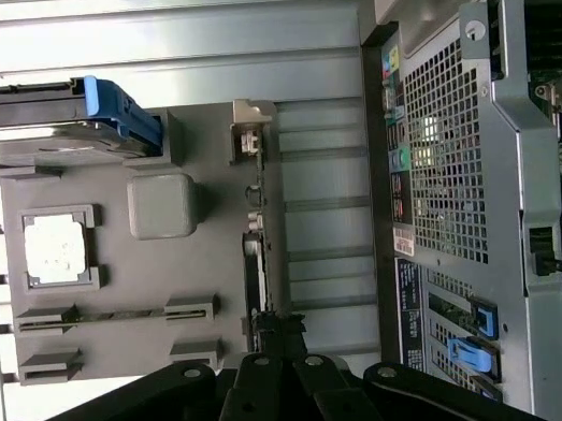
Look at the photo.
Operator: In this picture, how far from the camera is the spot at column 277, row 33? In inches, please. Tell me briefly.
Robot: The spot at column 277, row 33 has a depth from the camera of 12.9 inches.
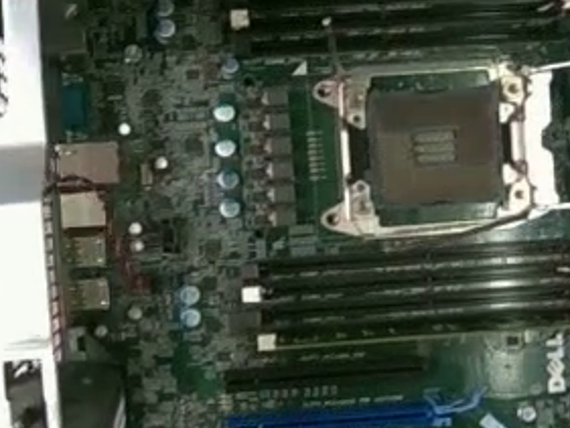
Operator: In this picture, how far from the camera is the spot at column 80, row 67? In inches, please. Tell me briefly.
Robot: The spot at column 80, row 67 has a depth from the camera of 13.3 inches.
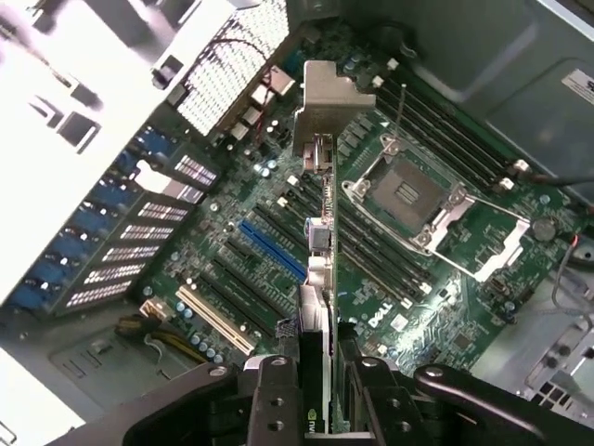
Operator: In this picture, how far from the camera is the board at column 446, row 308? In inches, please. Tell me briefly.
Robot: The board at column 446, row 308 has a depth from the camera of 12.8 inches.
